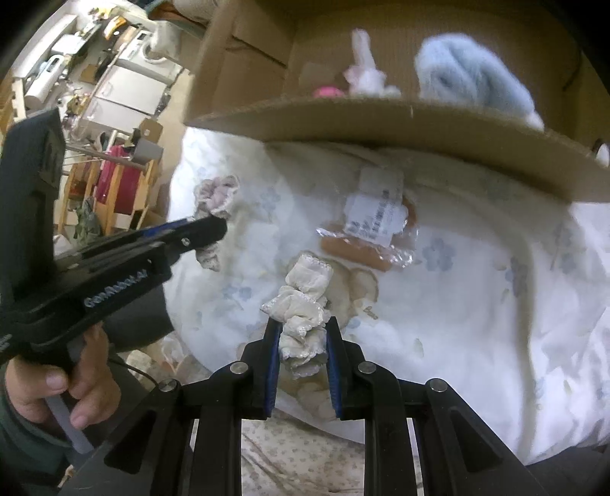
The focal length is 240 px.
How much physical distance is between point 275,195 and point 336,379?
161mm

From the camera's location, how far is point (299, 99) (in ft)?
0.274

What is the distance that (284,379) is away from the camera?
0.176 m

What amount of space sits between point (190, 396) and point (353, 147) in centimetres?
17.8

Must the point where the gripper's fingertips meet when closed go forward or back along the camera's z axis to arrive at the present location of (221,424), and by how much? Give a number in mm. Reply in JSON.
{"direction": "back", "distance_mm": 78}

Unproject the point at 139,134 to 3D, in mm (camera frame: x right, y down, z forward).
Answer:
(-1249, -987, 1255)

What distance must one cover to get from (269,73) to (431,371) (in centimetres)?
28.9

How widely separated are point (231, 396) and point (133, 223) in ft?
4.151

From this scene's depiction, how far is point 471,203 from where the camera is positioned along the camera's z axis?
0.116 meters

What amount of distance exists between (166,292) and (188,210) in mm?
113

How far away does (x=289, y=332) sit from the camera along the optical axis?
0.107m

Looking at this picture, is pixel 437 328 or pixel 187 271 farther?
pixel 187 271

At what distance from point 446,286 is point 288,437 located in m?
0.232

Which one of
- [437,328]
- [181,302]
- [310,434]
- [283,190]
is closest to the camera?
[437,328]

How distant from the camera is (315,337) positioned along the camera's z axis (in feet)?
0.353

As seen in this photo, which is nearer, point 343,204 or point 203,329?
point 343,204

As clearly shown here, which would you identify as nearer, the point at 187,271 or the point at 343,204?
the point at 343,204

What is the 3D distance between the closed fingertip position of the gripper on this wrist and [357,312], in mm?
44

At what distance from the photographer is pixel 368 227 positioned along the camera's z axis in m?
0.136

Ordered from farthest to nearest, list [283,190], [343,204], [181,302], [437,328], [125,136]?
[125,136], [181,302], [283,190], [343,204], [437,328]

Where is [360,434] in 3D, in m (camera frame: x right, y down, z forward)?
(0.045, 0.135, 0.147)

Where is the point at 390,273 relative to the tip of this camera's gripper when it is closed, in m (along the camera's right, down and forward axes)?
(0.055, -0.031, 0.016)

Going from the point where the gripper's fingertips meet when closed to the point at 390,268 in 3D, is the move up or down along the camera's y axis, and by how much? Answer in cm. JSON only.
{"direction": "up", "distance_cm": 3.4}

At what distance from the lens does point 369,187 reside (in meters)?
0.147

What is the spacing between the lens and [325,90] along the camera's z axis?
5.41 inches

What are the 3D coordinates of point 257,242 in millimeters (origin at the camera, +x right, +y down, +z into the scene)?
(-40, -20, 204)

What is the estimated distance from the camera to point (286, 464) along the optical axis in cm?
18.8
